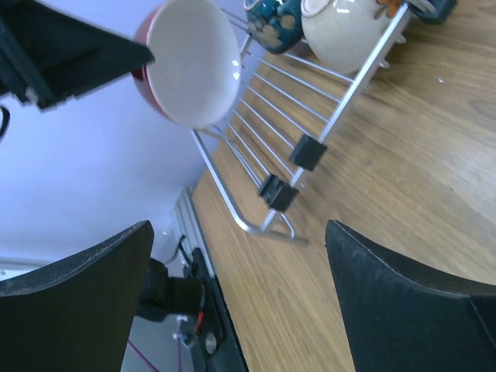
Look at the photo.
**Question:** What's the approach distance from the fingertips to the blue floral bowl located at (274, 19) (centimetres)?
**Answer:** 34.2

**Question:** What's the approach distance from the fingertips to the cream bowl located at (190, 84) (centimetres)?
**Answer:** 18.1

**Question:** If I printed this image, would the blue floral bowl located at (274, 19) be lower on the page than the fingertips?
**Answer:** no

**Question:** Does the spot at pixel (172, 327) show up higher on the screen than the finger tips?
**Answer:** no

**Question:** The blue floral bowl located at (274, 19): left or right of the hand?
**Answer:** right

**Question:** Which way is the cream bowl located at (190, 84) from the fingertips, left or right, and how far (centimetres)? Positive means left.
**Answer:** +5.0

